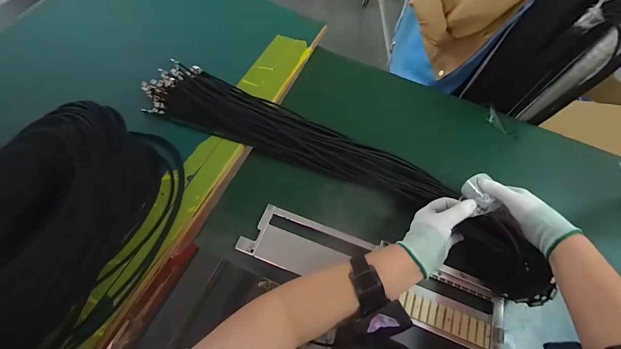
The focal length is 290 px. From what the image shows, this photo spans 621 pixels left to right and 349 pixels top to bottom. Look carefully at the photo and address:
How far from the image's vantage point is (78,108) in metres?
0.42

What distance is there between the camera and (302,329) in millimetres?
376

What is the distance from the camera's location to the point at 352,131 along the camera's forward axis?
2.270ft

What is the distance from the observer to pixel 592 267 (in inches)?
13.39

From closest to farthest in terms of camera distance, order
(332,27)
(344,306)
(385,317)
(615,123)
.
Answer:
(385,317), (344,306), (615,123), (332,27)

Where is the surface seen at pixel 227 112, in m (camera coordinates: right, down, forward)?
(-0.155, -0.116, 0.548)

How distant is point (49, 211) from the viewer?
39.6 cm

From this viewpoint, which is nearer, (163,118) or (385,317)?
(385,317)

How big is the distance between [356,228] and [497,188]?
0.22m

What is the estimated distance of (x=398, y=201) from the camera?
1.644 ft

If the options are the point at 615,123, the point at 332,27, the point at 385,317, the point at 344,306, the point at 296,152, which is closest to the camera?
the point at 385,317

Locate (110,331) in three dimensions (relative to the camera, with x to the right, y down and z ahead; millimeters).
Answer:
(-278, 219, 409)

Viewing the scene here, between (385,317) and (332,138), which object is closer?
(385,317)

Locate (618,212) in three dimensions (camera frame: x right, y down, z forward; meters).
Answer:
(0.569, 0.070, 0.542)

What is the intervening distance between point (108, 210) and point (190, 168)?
0.14 m

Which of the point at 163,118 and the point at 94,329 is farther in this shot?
the point at 163,118

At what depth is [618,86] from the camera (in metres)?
1.44

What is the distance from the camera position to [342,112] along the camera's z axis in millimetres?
684

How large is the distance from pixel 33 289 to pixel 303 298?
353 millimetres

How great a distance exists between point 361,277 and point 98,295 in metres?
0.37

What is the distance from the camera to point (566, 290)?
365mm

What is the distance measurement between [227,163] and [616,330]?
550 millimetres

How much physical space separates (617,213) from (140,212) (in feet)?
2.77
